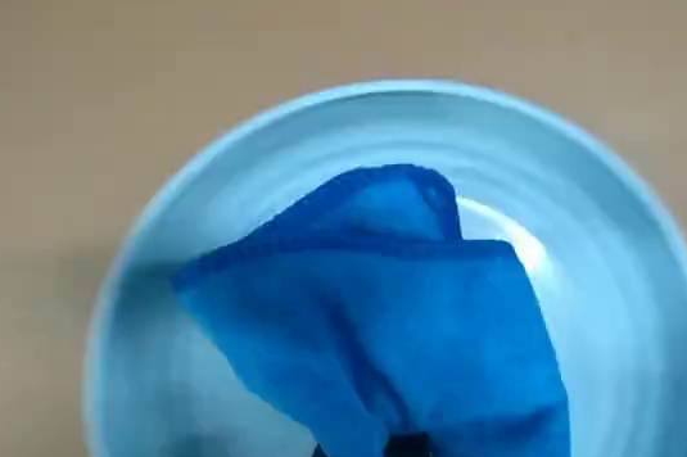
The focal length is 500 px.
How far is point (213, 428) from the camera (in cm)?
17.4
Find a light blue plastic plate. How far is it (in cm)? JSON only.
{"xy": [180, 442], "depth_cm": 16.9}
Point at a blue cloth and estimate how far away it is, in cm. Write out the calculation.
Pixel: (374, 324)
Endpoints: (327, 451), (532, 293)
Span in pixels = sqrt((532 - 327)^2 + (451 - 293)^2) = 259 px
Physical span ≈ 6.7 cm
Distance from the camera = focal length * physical span / span in pixels = 500 * 6.7 / 259 = 12.9 cm
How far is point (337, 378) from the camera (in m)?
0.12
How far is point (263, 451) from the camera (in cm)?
17.6
